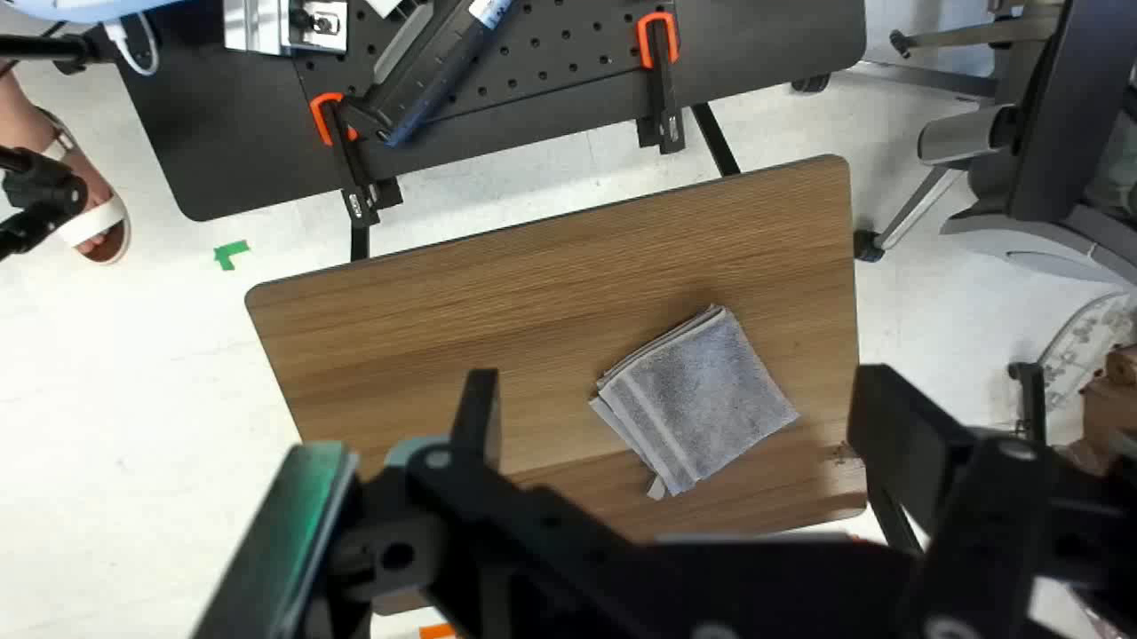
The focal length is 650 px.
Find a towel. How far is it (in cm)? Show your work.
Position in the image: (688, 400)
Opposite edges: (626, 443), (757, 357)
Apparent size = sqrt((757 - 626)**2 + (443 - 357)**2) = 157 px
Real size ~ 17.7 cm
Depth = focal length * real size / apparent size = 650 * 17.7 / 157 = 73.3 cm
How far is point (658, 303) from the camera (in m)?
0.709
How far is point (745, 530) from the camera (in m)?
0.844
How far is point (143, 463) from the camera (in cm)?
157.0
